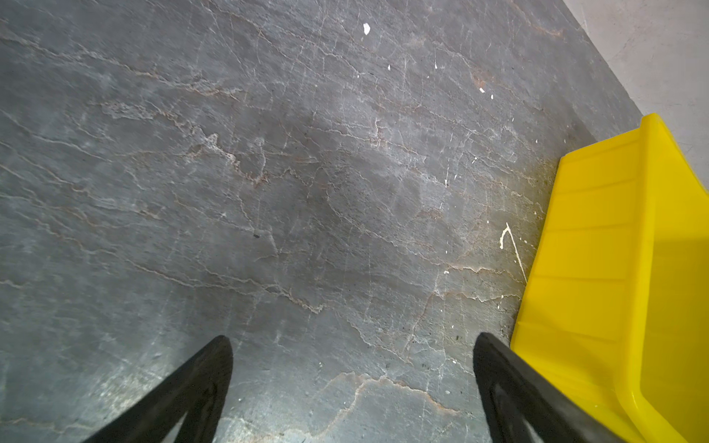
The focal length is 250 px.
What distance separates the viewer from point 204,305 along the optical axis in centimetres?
12.8

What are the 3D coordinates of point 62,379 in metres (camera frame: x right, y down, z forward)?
(-0.122, 0.065, 0.104)

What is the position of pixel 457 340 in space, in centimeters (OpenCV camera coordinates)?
(7.8, 8.8, 18.6)

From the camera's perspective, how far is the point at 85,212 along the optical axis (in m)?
0.116

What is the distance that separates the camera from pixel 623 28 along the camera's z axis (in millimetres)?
372

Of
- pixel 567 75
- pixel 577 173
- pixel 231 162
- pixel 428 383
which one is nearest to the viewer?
pixel 231 162

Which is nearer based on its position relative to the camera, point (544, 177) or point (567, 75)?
point (544, 177)

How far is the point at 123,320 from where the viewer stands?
0.115 metres

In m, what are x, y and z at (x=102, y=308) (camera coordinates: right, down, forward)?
(-0.114, 0.040, 0.113)

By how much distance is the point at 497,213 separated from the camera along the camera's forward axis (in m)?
0.228

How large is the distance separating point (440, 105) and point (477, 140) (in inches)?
1.91

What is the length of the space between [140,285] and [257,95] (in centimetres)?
11.8

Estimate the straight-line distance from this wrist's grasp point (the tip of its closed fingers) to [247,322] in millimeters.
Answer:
70

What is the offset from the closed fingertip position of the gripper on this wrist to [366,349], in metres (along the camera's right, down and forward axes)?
(0.009, 0.029, 0.063)

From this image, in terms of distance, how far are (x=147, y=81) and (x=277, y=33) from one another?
0.085 m

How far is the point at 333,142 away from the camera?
174 millimetres

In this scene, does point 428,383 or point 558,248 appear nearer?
point 428,383

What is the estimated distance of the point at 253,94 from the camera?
0.517 ft

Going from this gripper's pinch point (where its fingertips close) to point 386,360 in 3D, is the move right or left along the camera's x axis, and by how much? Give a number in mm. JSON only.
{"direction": "right", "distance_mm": 22}

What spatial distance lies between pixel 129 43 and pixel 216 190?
8.8 centimetres

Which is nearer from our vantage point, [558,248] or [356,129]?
[356,129]

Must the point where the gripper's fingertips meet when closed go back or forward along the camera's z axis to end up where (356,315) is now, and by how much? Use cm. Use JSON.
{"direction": "forward", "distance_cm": 6.4}

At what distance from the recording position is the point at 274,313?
0.140 metres

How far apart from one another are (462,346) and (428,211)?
0.099 metres

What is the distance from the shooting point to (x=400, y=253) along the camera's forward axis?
7.07 inches

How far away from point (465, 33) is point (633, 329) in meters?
0.268

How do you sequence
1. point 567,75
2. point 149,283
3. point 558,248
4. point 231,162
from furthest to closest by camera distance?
point 567,75 > point 558,248 > point 231,162 > point 149,283
